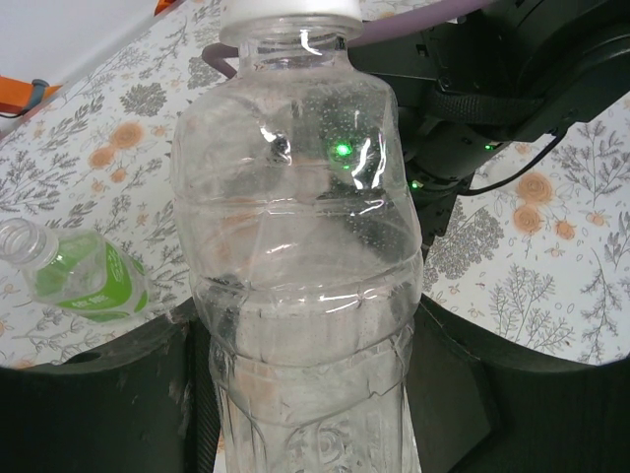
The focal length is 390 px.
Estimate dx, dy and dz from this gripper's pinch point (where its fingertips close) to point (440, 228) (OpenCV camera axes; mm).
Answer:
(102, -26, 158)

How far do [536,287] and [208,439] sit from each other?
14.52 inches

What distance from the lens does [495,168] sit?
0.434 meters

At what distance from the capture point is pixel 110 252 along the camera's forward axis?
0.319 metres

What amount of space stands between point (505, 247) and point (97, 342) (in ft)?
1.387

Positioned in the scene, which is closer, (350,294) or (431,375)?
(350,294)

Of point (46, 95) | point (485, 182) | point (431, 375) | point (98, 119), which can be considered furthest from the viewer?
point (46, 95)

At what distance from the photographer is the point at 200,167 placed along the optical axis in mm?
82

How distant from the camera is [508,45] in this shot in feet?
0.552

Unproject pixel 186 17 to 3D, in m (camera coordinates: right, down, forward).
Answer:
(-0.184, -0.324, 0.563)

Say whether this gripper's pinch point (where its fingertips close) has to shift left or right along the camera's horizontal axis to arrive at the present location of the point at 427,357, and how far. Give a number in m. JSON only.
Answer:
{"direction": "right", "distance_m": 0.029}

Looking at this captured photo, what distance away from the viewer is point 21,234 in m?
0.256

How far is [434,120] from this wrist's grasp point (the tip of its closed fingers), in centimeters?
11.0

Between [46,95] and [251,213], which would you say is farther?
[46,95]

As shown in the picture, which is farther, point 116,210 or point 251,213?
point 116,210

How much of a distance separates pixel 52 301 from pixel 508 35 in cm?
33.9

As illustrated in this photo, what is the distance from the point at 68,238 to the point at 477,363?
30.5 centimetres

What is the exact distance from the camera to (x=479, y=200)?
0.420 metres

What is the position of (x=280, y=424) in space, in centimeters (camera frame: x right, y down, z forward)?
(-0.7, 4.2, 8.6)

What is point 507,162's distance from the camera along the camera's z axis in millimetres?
436

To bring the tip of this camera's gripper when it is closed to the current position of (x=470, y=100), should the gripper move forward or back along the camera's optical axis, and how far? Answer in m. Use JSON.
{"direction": "forward", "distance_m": 0.026}

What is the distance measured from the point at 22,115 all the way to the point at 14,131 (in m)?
0.042

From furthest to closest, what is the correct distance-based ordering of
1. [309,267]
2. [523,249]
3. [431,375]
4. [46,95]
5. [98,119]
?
[46,95]
[98,119]
[523,249]
[431,375]
[309,267]

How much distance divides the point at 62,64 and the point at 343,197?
2.065 feet

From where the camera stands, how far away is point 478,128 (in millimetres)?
198

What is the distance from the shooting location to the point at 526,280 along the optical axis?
0.382 m

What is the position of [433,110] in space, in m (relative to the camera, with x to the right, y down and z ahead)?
(0.059, -0.061, 0.184)
